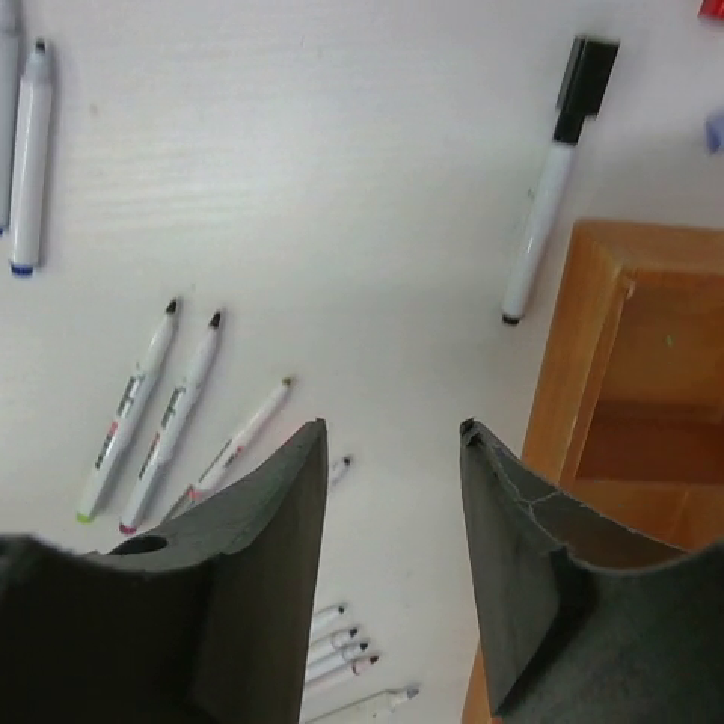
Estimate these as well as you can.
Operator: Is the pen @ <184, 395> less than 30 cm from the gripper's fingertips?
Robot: Yes
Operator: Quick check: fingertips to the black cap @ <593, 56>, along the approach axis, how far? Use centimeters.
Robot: 11.0
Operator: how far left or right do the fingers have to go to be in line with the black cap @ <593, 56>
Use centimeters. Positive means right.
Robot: 6.3
